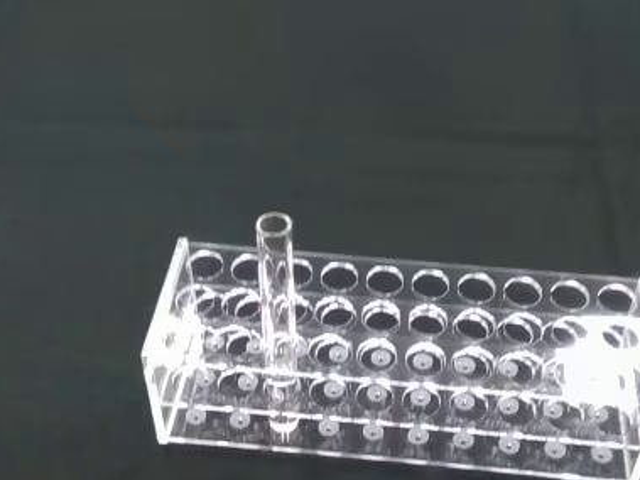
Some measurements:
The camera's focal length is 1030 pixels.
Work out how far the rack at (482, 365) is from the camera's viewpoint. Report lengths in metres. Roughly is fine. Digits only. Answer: 0.53
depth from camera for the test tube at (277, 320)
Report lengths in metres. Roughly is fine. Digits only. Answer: 0.50
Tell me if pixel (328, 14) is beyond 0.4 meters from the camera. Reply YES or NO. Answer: YES.
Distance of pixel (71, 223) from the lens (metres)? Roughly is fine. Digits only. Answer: 0.67
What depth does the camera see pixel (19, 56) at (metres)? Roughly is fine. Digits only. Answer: 0.79
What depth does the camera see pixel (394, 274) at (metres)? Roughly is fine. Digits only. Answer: 0.58
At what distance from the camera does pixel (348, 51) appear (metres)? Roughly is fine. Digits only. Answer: 0.80
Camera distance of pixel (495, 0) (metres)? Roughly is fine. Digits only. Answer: 0.85
